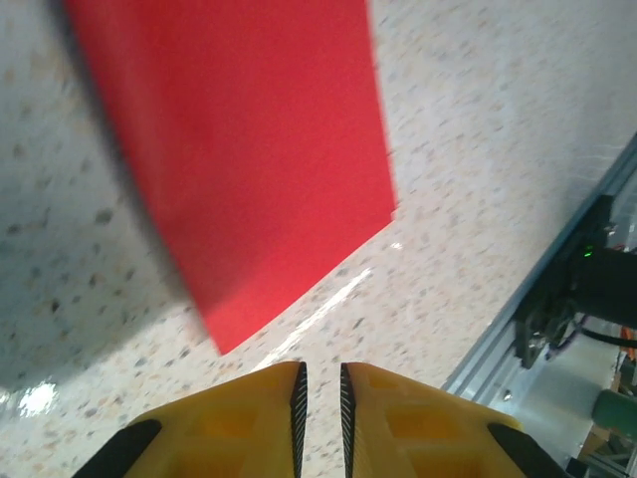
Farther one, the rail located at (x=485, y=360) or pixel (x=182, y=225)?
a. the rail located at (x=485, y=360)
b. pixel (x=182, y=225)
a
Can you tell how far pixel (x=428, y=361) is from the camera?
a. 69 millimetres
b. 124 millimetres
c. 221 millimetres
c
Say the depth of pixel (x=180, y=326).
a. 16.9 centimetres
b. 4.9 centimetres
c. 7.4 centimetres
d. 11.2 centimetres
d
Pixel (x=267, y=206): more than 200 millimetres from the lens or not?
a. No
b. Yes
a
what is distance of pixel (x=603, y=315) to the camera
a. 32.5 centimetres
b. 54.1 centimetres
a
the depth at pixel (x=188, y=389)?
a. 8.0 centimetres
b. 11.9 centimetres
b
